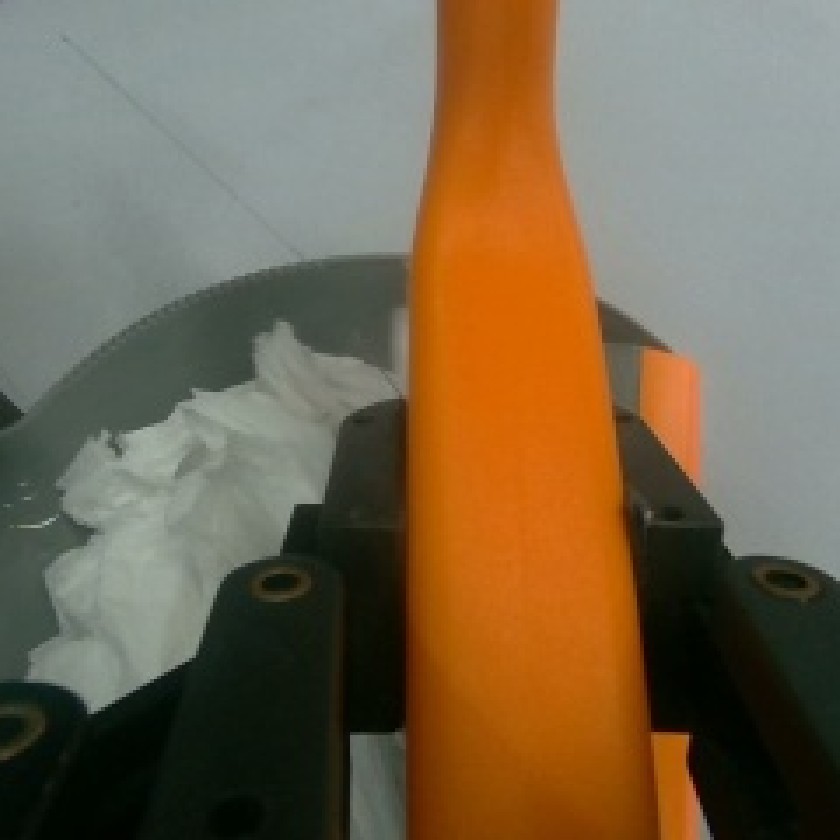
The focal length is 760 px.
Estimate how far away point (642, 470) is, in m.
0.086
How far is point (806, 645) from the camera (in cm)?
6.2
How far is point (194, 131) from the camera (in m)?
0.276
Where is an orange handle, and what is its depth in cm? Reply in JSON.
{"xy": [530, 743], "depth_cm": 6.8}
